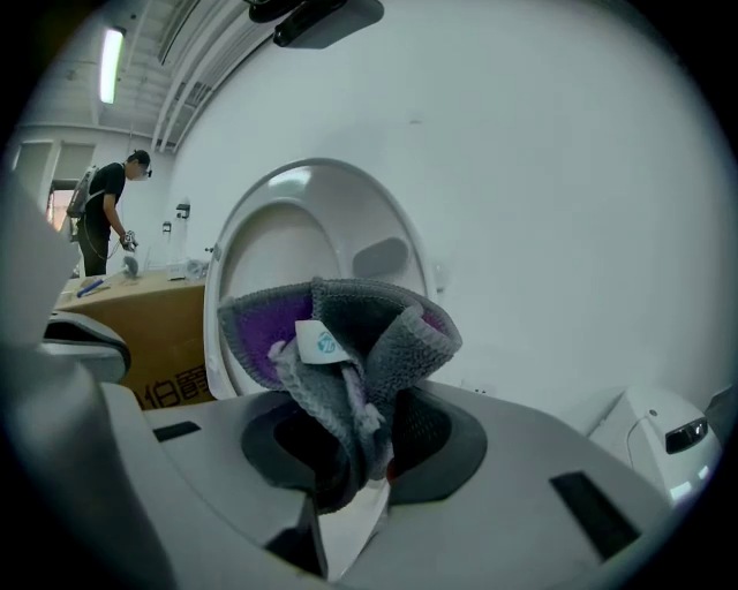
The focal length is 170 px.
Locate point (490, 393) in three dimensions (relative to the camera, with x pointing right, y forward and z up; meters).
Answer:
(0.250, 0.284, -0.208)

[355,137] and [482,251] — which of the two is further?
[355,137]

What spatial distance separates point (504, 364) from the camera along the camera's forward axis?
27.3 centimetres

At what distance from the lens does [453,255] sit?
0.973 ft

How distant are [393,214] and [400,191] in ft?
0.849

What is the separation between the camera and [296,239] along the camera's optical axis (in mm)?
165

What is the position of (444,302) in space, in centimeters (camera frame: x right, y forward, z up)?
(14.1, 30.9, -1.9)

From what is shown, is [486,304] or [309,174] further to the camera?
[486,304]

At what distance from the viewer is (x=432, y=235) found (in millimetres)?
307

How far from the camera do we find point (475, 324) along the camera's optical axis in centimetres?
29.0

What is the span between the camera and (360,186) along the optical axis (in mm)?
127

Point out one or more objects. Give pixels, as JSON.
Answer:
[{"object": "cloth", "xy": [345, 335]}]

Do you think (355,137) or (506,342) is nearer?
(506,342)

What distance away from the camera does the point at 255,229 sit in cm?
18.9

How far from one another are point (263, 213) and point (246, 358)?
18.0 cm

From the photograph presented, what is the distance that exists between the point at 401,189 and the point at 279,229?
0.261 metres

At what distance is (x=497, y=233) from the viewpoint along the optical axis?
0.859 feet

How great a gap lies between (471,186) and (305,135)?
0.495 meters
